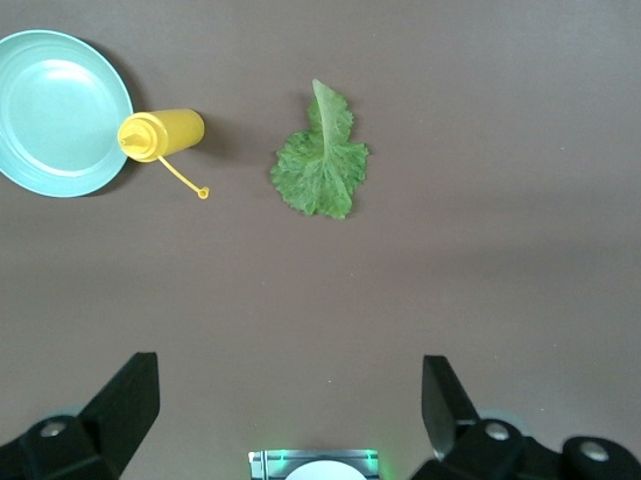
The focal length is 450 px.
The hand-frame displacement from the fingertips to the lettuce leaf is 0.2 in right, 1.9 in up and 16.1 in forward.
